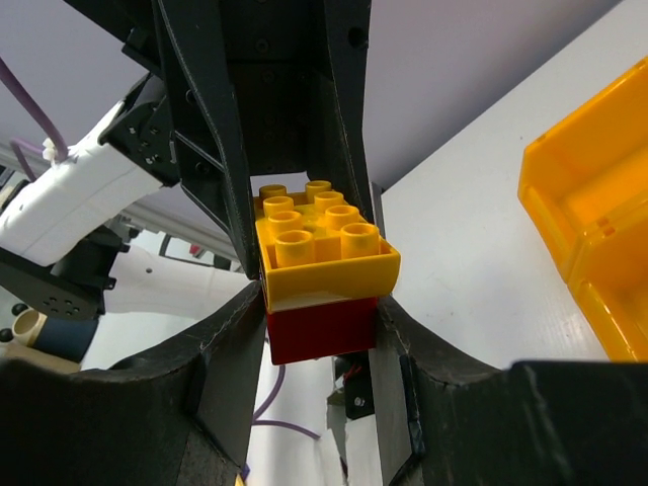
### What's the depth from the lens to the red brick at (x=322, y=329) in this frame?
Close to 0.111 metres.

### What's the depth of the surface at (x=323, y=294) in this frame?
Close to 0.100 metres.

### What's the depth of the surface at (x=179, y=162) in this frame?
Close to 0.166 metres.

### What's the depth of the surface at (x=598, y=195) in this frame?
Close to 0.382 metres.

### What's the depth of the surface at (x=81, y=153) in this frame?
Close to 0.298 metres.

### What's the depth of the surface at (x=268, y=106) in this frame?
Close to 0.173 metres.

